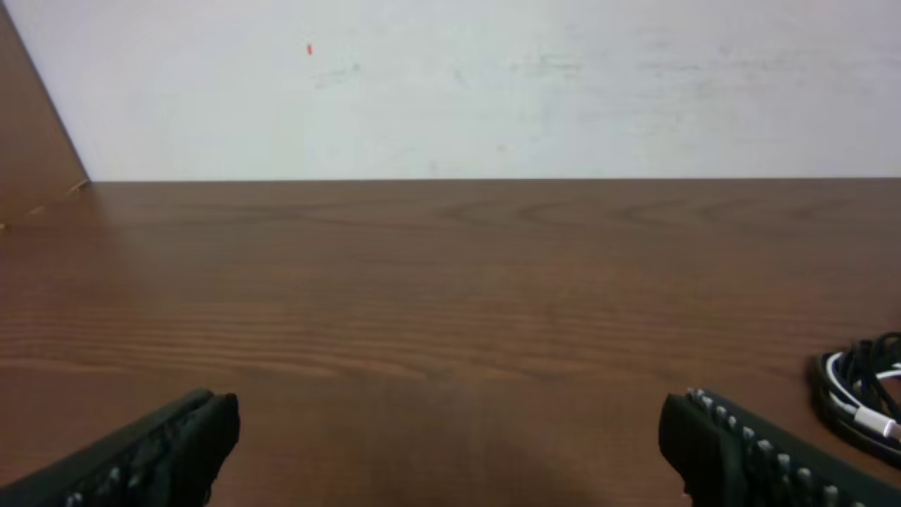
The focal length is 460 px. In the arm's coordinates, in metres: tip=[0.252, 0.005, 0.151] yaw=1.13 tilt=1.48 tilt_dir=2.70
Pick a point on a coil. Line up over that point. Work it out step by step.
Coil: at (859, 387)
Going straight down, the gripper lands: below the picture
Gap right in the picture ≈ 0.253 m
Gap up in the picture ≈ 0.135 m
Picture right, in the arm's axes = (cos(yaw), sin(yaw)) = (cos(1.13), sin(1.13)) = (0.427, 0.904)
Picture up, in the arm's axes = (-sin(yaw), cos(yaw)) = (-0.904, 0.427)
Move = gap right × picture right + gap up × picture up = 0.253 × (0.427, 0.904) + 0.135 × (-0.904, 0.427) = (-0.014, 0.286) m
New position = tip + move = (0.252, 0.005) + (-0.014, 0.286) = (0.238, 0.291) m
Distance to move = √((-0.014)² + 0.286²) = 0.286 m
Lined up already (within 0.02 m)? 0.286 ≥ 0.02, so no
